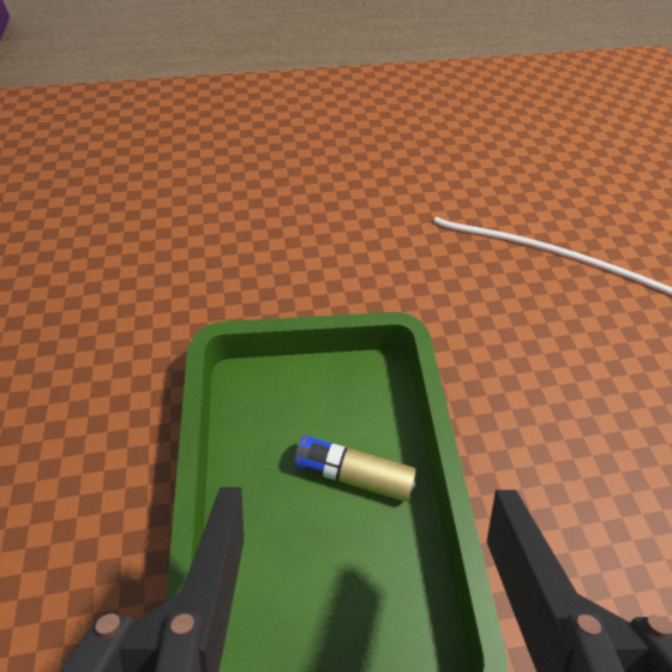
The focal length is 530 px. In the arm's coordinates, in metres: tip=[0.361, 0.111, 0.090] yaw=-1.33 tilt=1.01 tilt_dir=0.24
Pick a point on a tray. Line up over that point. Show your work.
Tray: at (321, 533)
Spot straight below the gripper: (355, 565)
Gap right in the picture ≈ -0.014 m
Gap up in the picture ≈ 0.012 m
Picture right, in the arm's axes = (cos(yaw), sin(yaw)) = (cos(-1.33), sin(-1.33)) = (0.238, -0.971)
Picture up, in the arm's axes = (-sin(yaw), cos(yaw)) = (0.971, 0.238)
Move = gap right · picture right + gap up · picture up = -0.014 · (0.238, -0.971) + 0.012 · (0.971, 0.238) = (0.008, 0.016) m
New position = tip + move = (0.361, 0.111) + (0.008, 0.016) = (0.369, 0.127) m
Distance to move = √(0.008² + 0.016²) = 0.018 m
Lined up already (within 0.02 m)? 0.018 < 0.02, so yes
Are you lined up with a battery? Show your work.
Battery: at (355, 468)
Spot straight below the gripper: (355, 565)
Gap right in the picture ≈ 0.000 m
Gap up in the picture ≈ 0.034 m
Picture right, in the arm's axes = (cos(yaw), sin(yaw)) = (cos(-1.33), sin(-1.33)) = (0.238, -0.971)
Picture up, in the arm's axes = (-sin(yaw), cos(yaw)) = (0.971, 0.238)
Move = gap right · picture right + gap up · picture up = 0.000 · (0.238, -0.971) + 0.034 · (0.971, 0.238) = (0.033, 0.008) m
New position = tip + move = (0.361, 0.111) + (0.033, 0.008) = (0.394, 0.119) m
Distance to move = √(0.033² + 0.008²) = 0.034 m
Lined up (within 0.02 m)? 0.034 ≥ 0.02, so no
